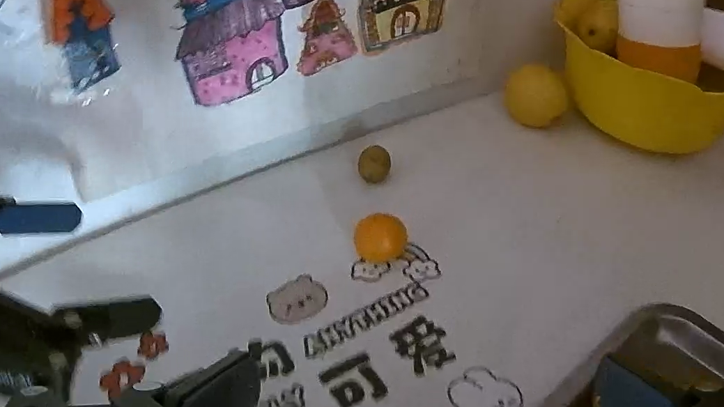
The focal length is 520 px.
Taking depth into account, the yellow bowl at (659, 113) and the orange fruit at (380, 233) are ten inches apart.
Looking through the camera, the orange fruit at (380, 233) is about thirteen inches away.
